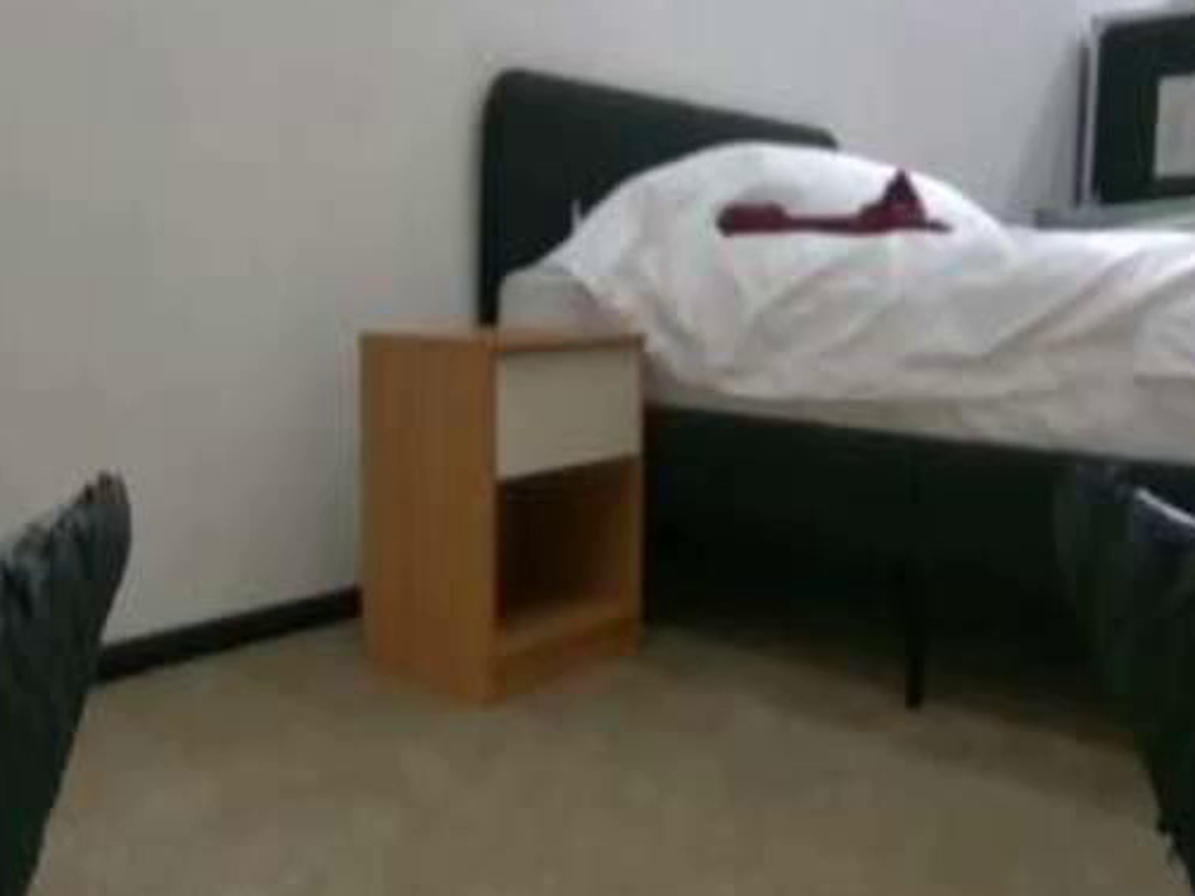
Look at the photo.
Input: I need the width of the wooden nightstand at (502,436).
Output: Somewhere near 0.478 m.
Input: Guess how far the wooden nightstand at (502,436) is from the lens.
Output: Roughly 1.751 m from the viewpoint.
